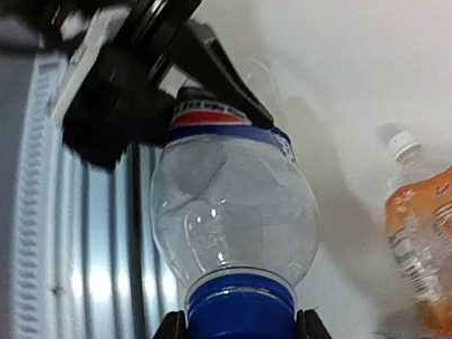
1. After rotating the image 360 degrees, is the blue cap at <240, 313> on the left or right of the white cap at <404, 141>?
Left
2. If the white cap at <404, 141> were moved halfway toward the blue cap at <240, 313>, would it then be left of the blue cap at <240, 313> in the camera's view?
No
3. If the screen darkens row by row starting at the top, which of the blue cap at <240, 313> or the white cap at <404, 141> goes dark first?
The white cap
